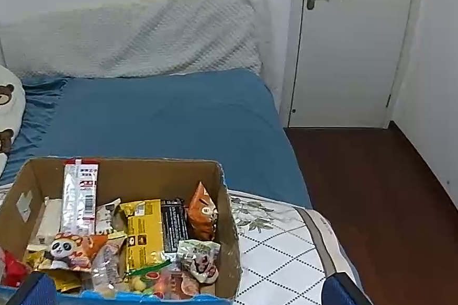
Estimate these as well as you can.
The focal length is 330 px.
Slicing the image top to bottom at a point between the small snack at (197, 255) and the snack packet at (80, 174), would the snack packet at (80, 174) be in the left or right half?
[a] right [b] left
[b]
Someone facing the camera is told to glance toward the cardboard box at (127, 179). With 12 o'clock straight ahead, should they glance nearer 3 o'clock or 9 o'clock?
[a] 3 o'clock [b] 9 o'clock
[a]
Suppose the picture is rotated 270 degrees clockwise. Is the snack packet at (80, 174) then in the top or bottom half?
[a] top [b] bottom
[b]
